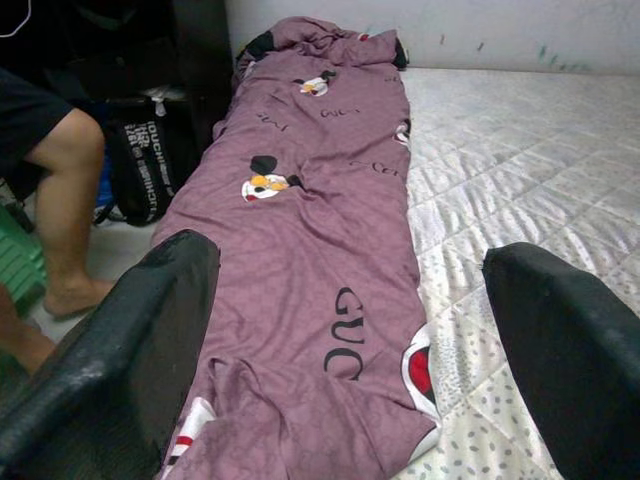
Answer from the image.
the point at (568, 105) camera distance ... 105.1 centimeters
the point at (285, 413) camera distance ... 36.4 centimeters
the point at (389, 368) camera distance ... 43.8 centimeters
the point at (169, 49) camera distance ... 99.6 centimeters
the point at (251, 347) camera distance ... 46.9 centimeters
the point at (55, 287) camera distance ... 94.9 centimeters
